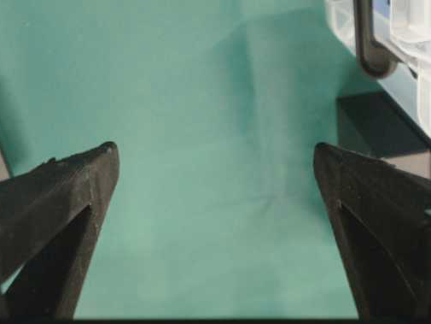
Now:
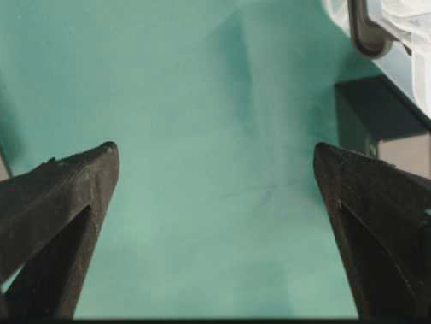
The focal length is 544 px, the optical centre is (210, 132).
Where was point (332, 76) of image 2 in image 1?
[334, 91]
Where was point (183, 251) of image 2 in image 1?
[181, 259]
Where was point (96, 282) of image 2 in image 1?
[93, 287]
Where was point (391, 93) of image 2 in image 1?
[392, 109]
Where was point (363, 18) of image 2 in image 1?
[369, 39]
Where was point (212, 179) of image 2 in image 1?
[212, 189]
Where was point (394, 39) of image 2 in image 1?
[399, 61]
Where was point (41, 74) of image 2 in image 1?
[46, 81]
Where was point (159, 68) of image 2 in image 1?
[163, 78]
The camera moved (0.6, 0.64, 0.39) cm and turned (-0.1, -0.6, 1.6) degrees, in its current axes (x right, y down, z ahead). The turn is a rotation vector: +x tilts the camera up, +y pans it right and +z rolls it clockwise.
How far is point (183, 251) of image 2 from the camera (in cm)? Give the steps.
Match in image 1: (181, 259)
Lens distortion: small
Corrected for the turn = (181, 259) rotated by (0.1, 0.6, -1.6) degrees = (190, 259)
Parallax in y = 259 - 251 = 8 px, too small to triangulate
Estimated depth ≈ 45.2 cm
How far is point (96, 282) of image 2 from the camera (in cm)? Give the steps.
Match in image 1: (93, 287)
Lens distortion: small
Corrected for the turn = (93, 287) rotated by (0.1, 0.6, -1.6) degrees = (103, 289)
Parallax in x = 103 - 96 = 7 px, too small to triangulate
Estimated depth ≈ 45.7 cm
